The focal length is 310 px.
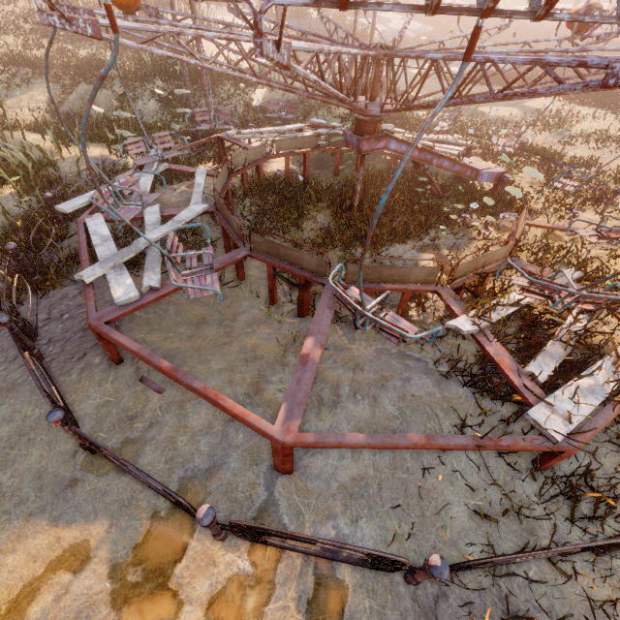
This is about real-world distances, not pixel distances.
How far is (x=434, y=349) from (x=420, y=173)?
5148 millimetres

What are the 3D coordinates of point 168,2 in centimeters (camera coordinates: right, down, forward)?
(-1117, -2420, 2439)

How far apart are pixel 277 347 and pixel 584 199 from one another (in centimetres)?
955

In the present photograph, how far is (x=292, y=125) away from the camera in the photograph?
11.2 meters

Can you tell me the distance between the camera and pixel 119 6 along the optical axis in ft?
14.5

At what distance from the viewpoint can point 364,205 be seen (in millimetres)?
7906

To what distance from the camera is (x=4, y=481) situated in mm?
3656

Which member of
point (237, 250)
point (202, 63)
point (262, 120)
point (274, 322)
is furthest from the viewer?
point (262, 120)

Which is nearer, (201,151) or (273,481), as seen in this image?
(273,481)

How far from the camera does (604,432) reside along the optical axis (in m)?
4.16

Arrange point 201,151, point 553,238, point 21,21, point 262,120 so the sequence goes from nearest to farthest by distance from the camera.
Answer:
1. point 553,238
2. point 201,151
3. point 262,120
4. point 21,21

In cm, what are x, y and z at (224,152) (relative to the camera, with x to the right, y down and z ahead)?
(-299, -549, 1082)

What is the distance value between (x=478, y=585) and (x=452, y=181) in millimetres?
9313

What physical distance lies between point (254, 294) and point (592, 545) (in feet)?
19.3

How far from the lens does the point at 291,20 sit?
92.3 ft

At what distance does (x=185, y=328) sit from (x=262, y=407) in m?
2.45

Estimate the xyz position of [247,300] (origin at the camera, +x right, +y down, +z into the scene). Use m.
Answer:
(-1.31, -0.19, 6.50)

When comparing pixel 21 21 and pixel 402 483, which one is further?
pixel 21 21

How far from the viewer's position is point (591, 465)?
152 inches

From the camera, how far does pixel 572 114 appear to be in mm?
14703

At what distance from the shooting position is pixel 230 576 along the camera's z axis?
315 cm

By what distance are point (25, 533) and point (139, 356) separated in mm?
2087

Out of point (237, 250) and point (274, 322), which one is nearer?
point (237, 250)
